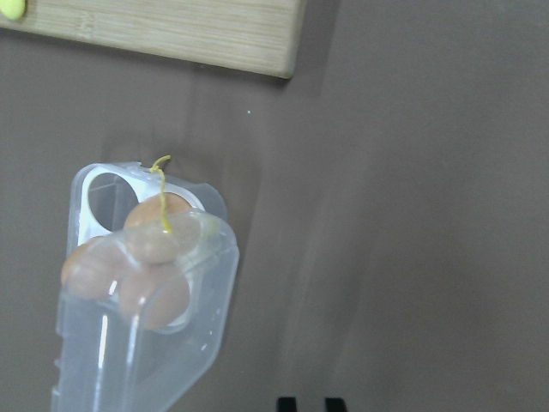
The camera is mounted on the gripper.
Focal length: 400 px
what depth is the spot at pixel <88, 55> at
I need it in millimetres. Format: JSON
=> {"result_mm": 287}
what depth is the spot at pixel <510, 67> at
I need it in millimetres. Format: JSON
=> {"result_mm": 205}
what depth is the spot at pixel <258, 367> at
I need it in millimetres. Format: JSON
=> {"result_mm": 291}
